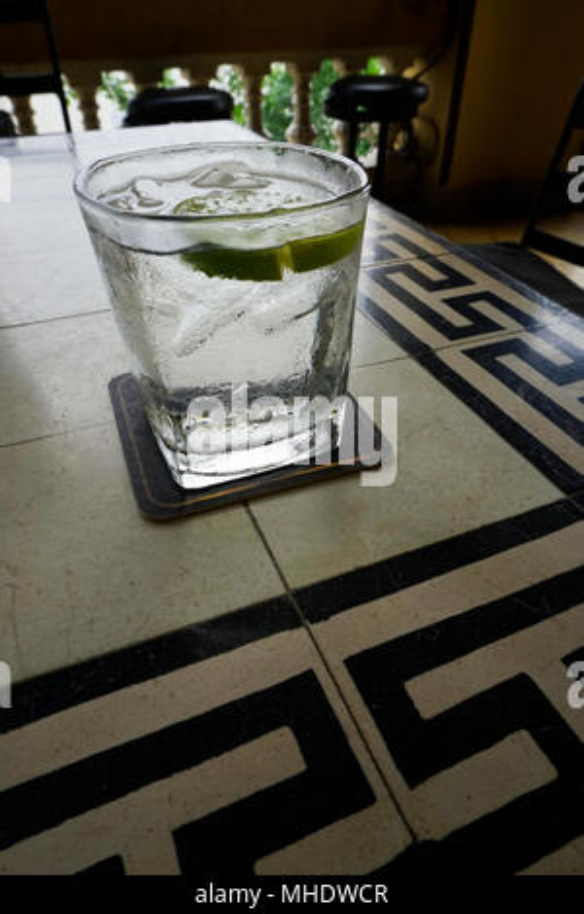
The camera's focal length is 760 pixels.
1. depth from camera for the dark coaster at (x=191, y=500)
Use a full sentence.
The distance between the lens and the dark coaster at (x=191, y=500) is 26.3 cm.
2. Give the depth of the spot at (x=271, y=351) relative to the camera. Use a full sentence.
The scene depth at the spot at (x=271, y=351) is 24.2 cm.
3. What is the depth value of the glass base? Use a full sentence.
The glass base is at a depth of 26.5 cm.
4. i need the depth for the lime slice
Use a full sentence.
The lime slice sits 21.9 cm from the camera.
